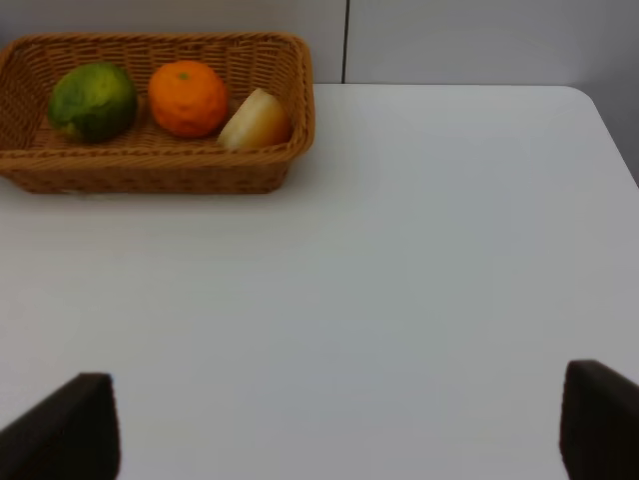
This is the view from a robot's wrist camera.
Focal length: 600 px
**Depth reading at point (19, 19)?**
61.2 centimetres.

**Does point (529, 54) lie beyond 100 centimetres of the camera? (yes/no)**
No.

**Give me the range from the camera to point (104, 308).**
46.0 centimetres.

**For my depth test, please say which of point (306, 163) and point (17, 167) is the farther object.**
Point (306, 163).

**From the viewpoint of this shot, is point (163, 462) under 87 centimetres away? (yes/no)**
Yes.

